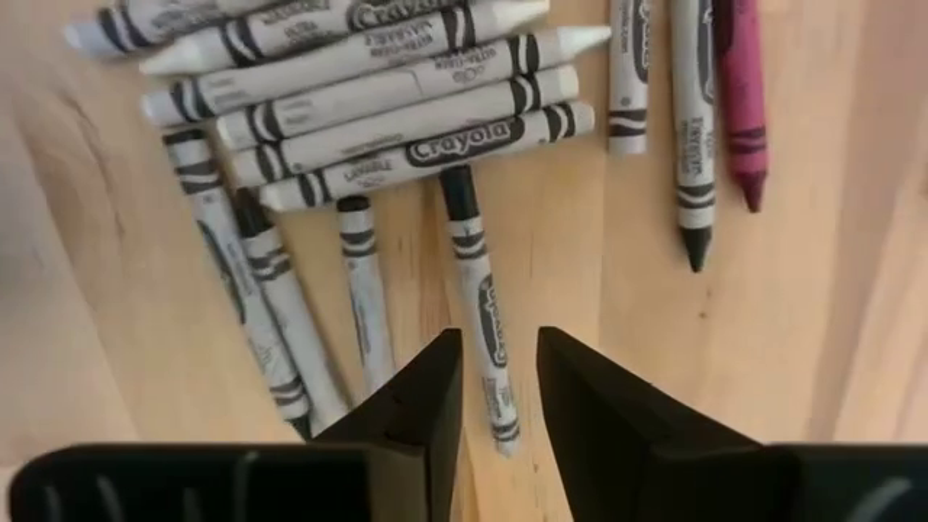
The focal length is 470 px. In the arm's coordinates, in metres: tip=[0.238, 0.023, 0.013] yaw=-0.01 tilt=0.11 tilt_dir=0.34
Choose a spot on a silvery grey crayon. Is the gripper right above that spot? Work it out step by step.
Silvery grey crayon: pixel (416, 160)
Spot straight below the gripper: (493, 309)
Offset right in the image ≈ -0.020 m
Offset up in the image ≈ 0.040 m
Image right, in the arm's axes = (cos(yaw), sin(yaw)) = (cos(-0.01), sin(-0.01)) = (1.000, -0.010)
Image up, in the arm's axes = (-sin(yaw), cos(yaw)) = (0.010, 1.000)
Move = offset right * image right + offset up * image up = -0.020 * (1.000, -0.010) + 0.040 * (0.010, 1.000) = (-0.020, 0.040) m
New position = tip + move = (0.238, 0.023) + (-0.020, 0.040) = (0.218, 0.063) m
Length of the move = sqrt((-0.020)^2 + 0.040^2) = 0.045 m
Lined up (within 0.02 m)? 0.045 >= 0.02, so no
